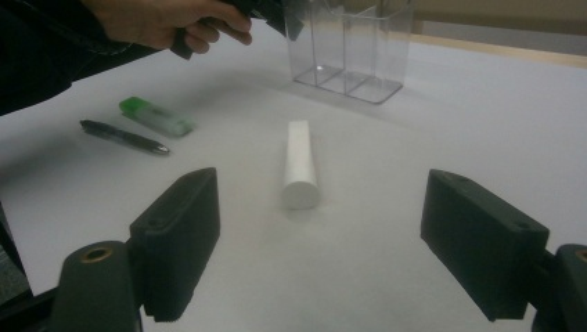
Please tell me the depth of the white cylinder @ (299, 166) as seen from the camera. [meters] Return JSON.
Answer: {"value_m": 0.218}
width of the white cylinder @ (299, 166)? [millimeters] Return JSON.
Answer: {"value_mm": 20}
